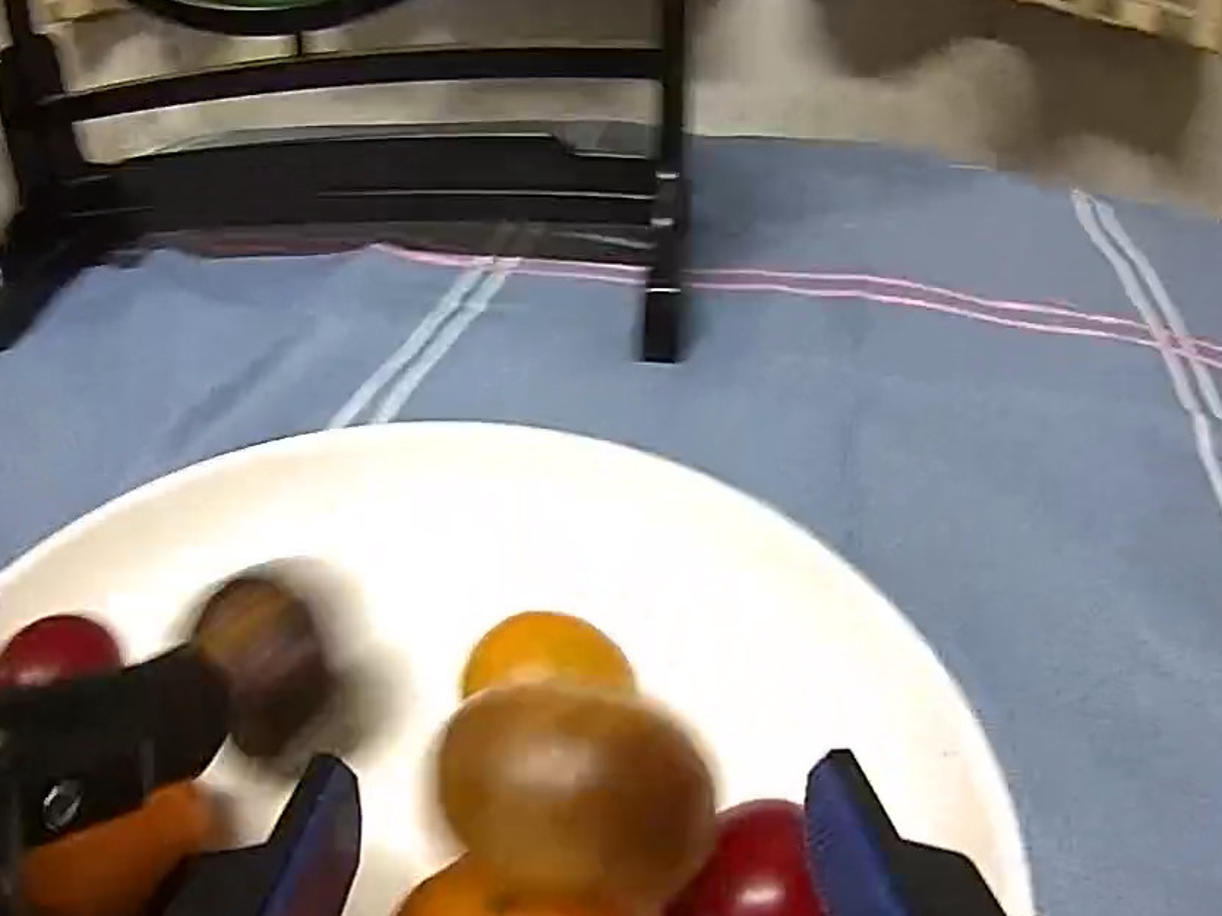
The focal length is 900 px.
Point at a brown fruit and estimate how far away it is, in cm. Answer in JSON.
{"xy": [578, 790], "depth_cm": 12.5}
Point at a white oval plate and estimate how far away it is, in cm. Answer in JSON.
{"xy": [725, 625], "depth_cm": 21.0}
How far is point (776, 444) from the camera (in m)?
0.290
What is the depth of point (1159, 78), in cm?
74.1
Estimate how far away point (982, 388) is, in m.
0.301
